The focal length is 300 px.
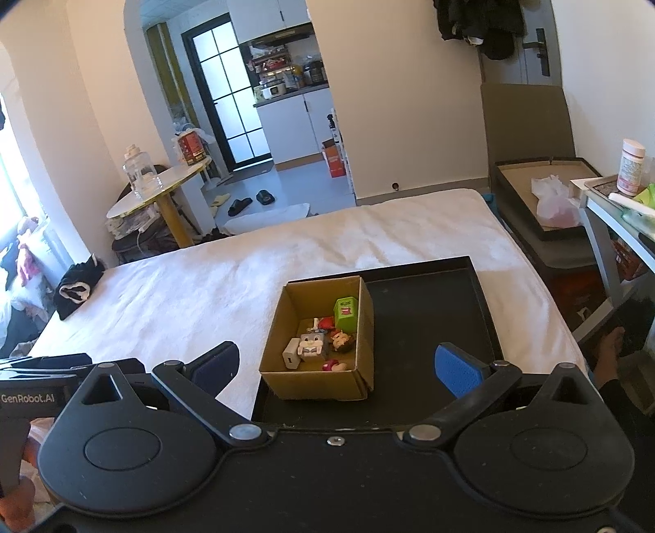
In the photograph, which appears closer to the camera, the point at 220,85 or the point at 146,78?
the point at 146,78

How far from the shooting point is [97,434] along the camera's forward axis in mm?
43

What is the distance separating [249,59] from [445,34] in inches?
91.39

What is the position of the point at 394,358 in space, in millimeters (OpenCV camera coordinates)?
(98, 145, 484)

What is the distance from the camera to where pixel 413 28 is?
1.201 m

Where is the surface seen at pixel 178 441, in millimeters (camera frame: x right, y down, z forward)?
(-32, 34, 49)

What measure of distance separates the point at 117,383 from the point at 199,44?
3702 mm

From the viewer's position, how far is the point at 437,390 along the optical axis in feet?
1.373

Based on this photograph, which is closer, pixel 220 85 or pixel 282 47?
pixel 282 47

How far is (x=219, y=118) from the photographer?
2.951 metres

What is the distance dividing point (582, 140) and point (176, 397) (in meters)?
1.222

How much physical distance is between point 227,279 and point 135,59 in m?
1.691

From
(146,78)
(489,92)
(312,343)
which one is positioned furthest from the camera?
(146,78)

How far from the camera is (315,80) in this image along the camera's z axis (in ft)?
8.291

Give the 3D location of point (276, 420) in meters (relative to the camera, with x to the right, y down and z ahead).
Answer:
(-0.094, 0.236, 0.436)

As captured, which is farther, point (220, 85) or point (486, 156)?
point (220, 85)

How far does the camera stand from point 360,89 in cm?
145.0

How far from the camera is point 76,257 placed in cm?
136.3

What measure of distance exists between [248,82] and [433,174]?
7.516 ft

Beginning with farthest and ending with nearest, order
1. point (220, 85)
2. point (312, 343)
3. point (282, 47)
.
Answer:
1. point (220, 85)
2. point (282, 47)
3. point (312, 343)

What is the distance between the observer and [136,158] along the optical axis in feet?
2.937

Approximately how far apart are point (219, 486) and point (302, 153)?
119.06 inches

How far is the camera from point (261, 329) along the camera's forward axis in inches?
24.17
